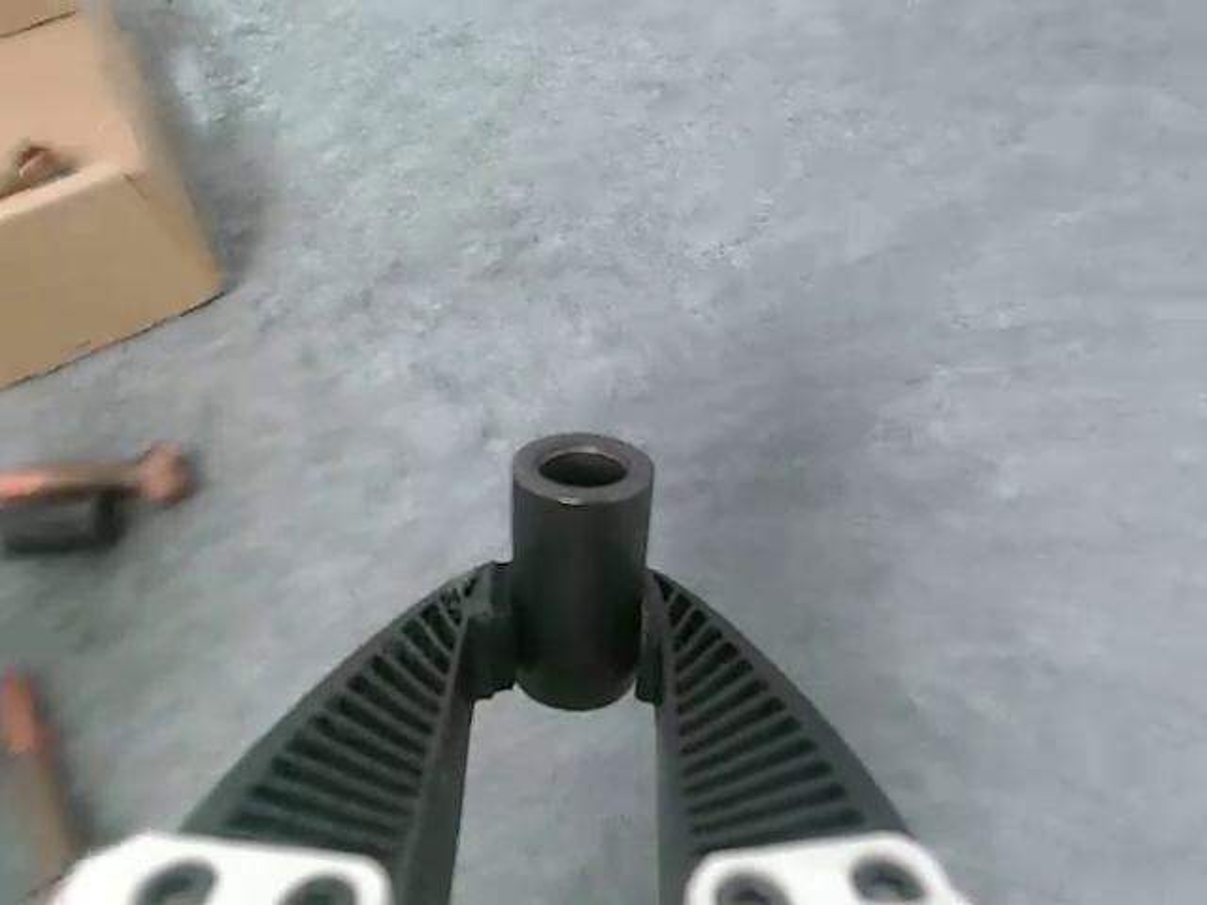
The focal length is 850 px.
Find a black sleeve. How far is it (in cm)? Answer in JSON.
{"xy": [581, 538], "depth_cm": 11.5}
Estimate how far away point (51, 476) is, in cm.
27.7
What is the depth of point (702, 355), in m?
0.300
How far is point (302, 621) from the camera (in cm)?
26.5
